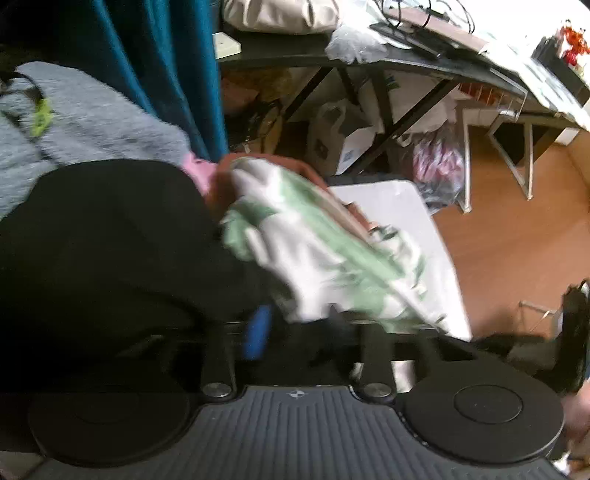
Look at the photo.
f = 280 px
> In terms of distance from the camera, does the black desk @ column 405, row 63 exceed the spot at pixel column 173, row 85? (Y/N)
Y
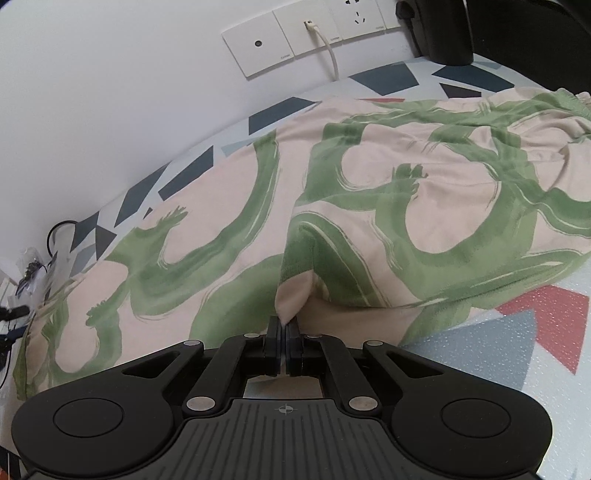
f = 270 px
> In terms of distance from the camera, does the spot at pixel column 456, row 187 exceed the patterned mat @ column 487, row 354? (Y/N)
Y
